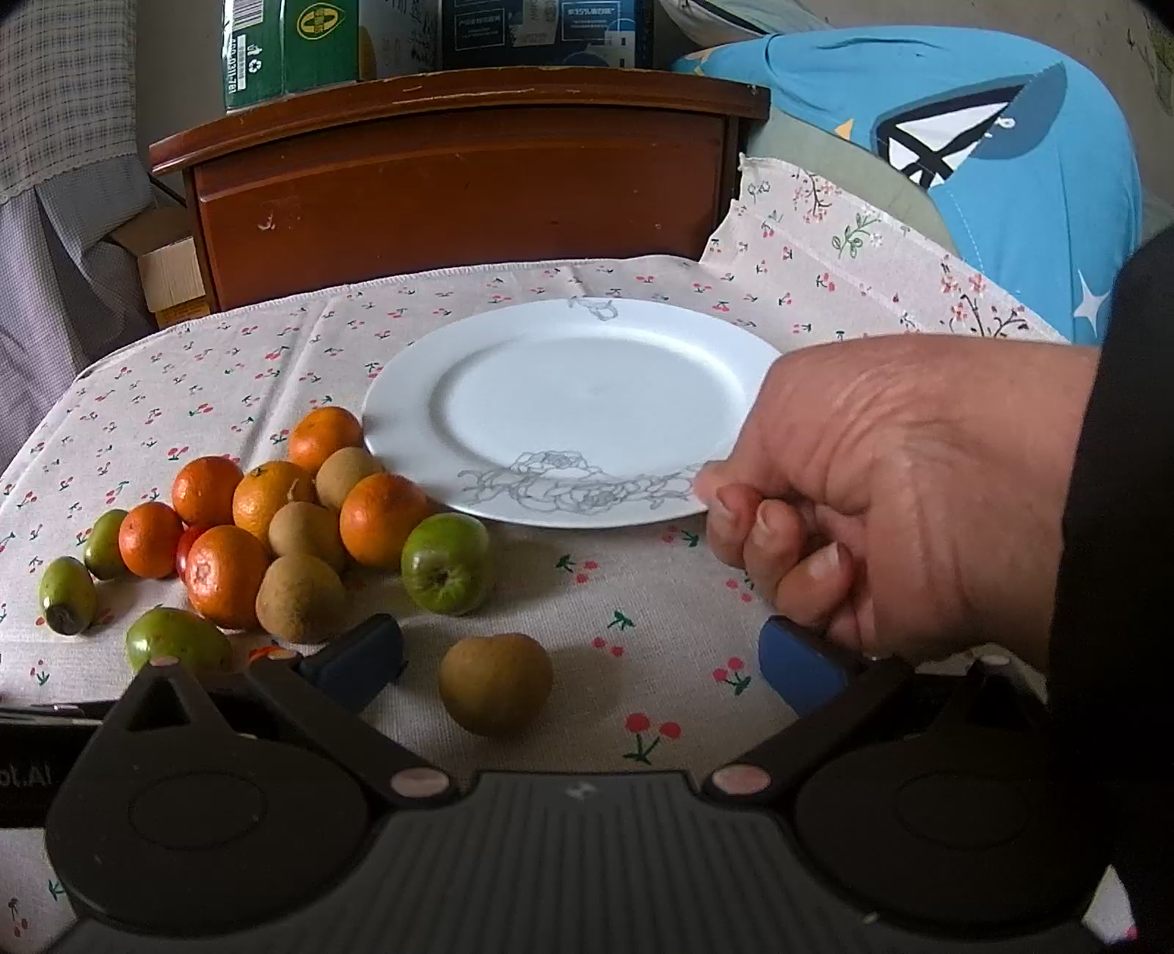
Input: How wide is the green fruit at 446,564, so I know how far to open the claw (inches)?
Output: I'd estimate 1.0 in.
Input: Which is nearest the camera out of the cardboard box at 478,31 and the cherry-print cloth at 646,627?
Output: The cherry-print cloth sits closer.
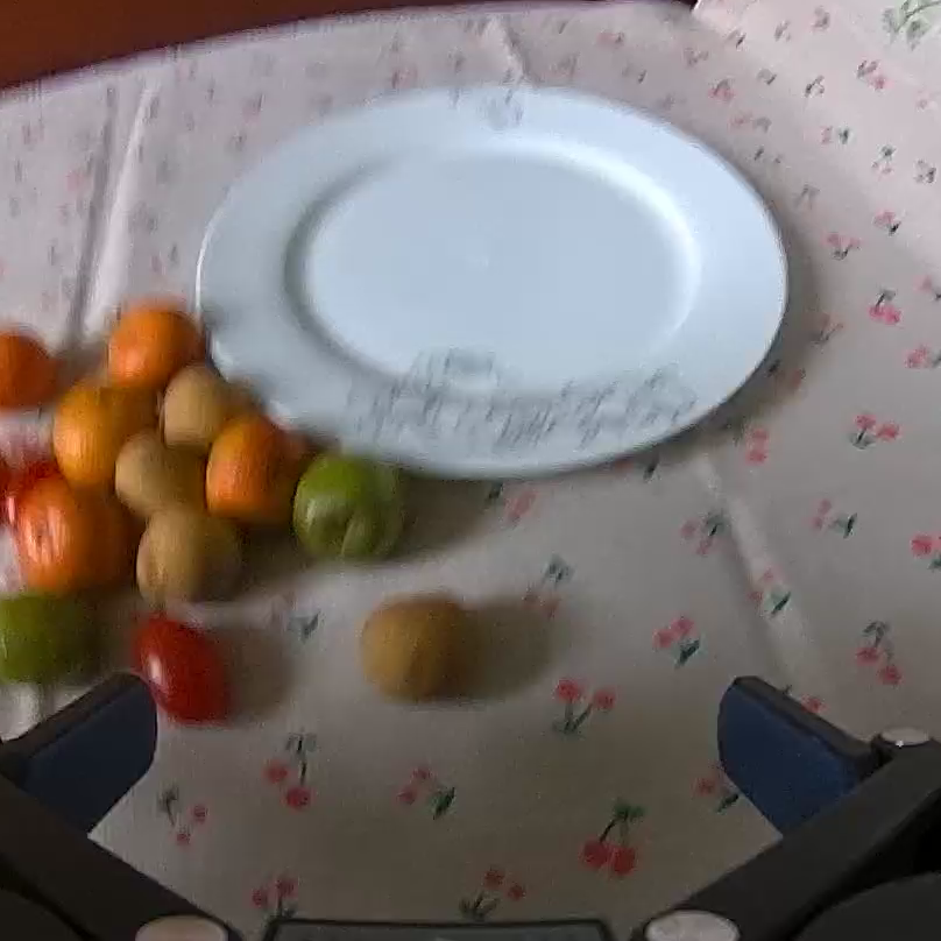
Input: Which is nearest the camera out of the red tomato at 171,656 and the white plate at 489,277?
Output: The red tomato sits closer.
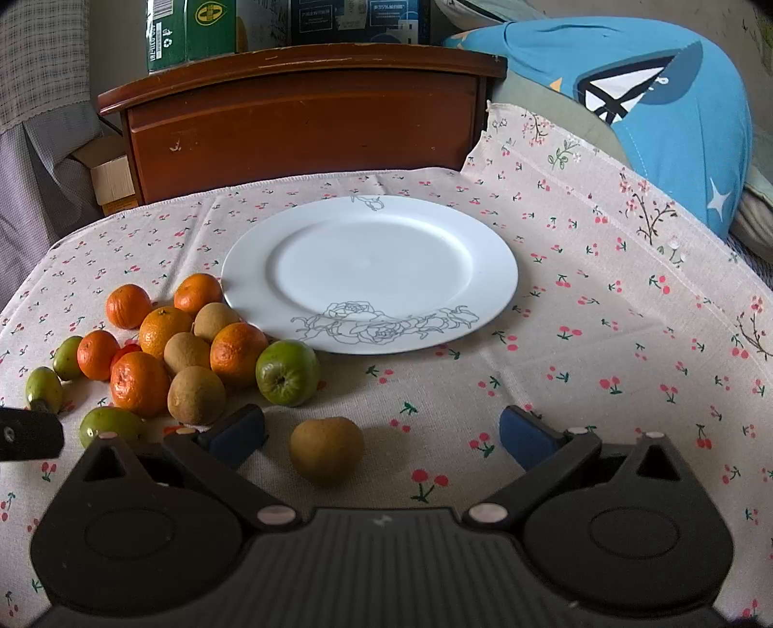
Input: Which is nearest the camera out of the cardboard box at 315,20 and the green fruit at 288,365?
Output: The green fruit sits closer.
